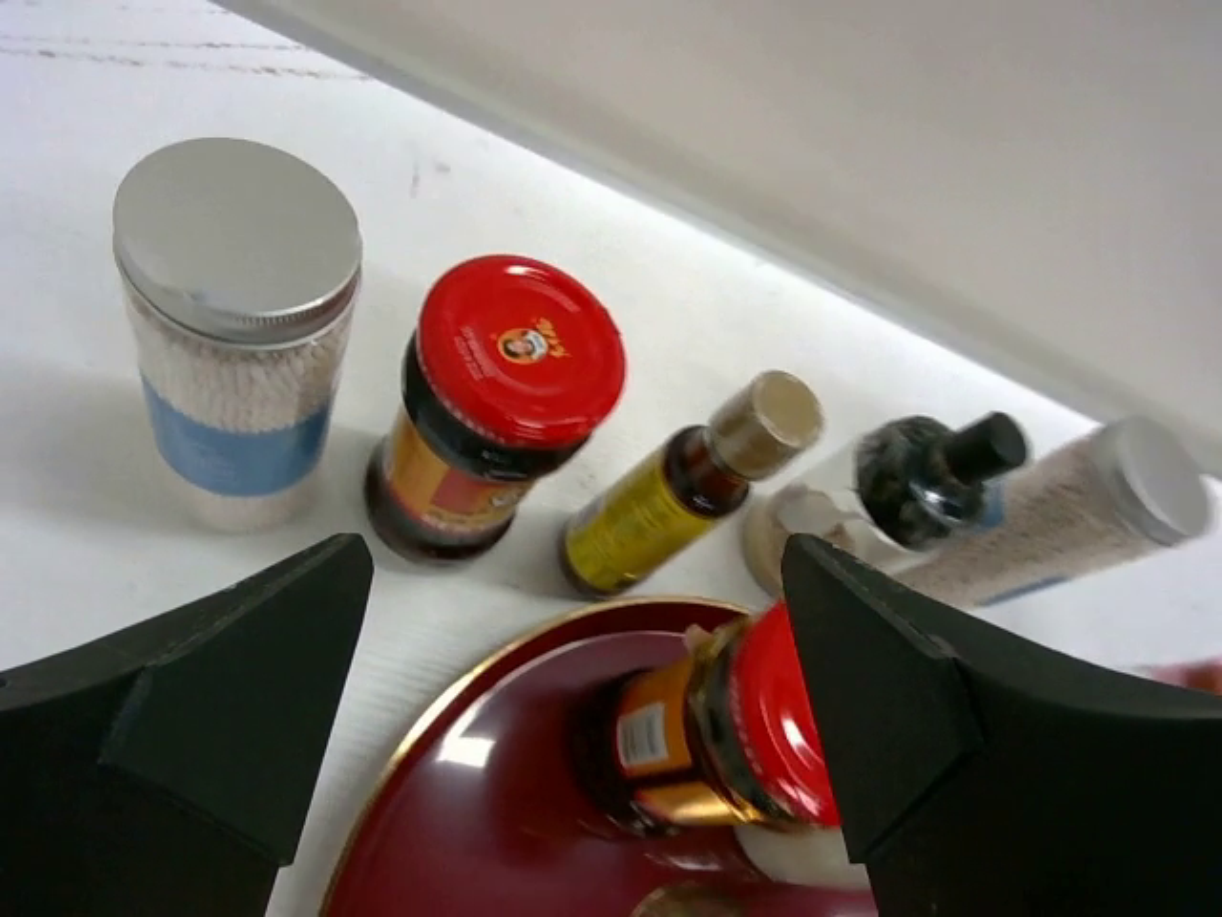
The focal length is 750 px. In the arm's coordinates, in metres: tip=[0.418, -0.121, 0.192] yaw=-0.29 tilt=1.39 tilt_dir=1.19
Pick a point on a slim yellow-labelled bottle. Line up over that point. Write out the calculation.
Slim yellow-labelled bottle: at (673, 493)
Spot straight below the gripper: (399, 708)
Error right in the image ≈ 0.069 m
Error up in the image ≈ 0.061 m
Image right, in the arm's axes = (cos(yaw), sin(yaw)) = (cos(-0.29), sin(-0.29)) = (0.958, -0.286)
Image up, in the arm's axes = (-sin(yaw), cos(yaw)) = (0.286, 0.958)
Move = error right × image right + error up × image up = 0.069 × (0.958, -0.286) + 0.061 × (0.286, 0.958) = (0.084, 0.039) m
New position = tip + move = (0.418, -0.121) + (0.084, 0.039) = (0.502, -0.082) m
Distance to move = √(0.084² + 0.039²) = 0.093 m
Already lined up (within 0.02 m)? 0.093 ≥ 0.02, so no
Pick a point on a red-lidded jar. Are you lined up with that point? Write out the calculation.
Red-lidded jar: at (501, 409)
Spot straight below the gripper: (399, 708)
Error right in the image ≈ -0.004 m
Error up in the image ≈ 0.059 m
Image right, in the arm's axes = (cos(yaw), sin(yaw)) = (cos(-0.29), sin(-0.29)) = (0.958, -0.286)
Image up, in the arm's axes = (-sin(yaw), cos(yaw)) = (0.286, 0.958)
Move = error right × image right + error up × image up = -0.004 × (0.958, -0.286) + 0.059 × (0.286, 0.958) = (0.013, 0.058) m
New position = tip + move = (0.418, -0.121) + (0.013, 0.058) = (0.431, -0.063) m
Distance to move = √(0.013² + 0.058²) = 0.059 m
Lined up (within 0.02 m)? 0.059 ≥ 0.02, so no
